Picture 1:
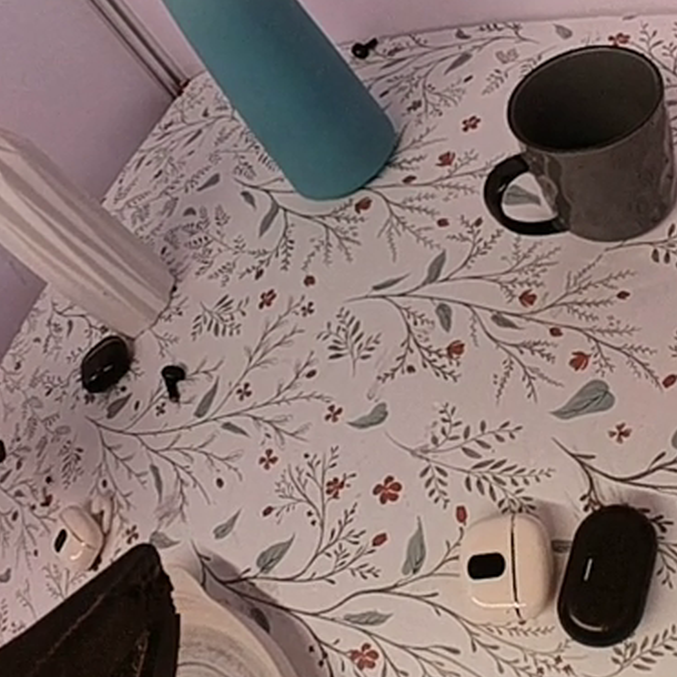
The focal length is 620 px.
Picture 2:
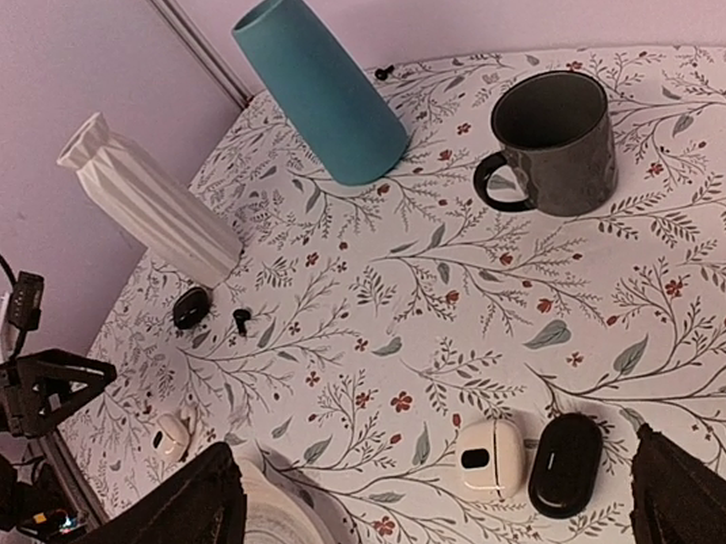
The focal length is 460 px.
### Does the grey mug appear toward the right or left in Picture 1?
right

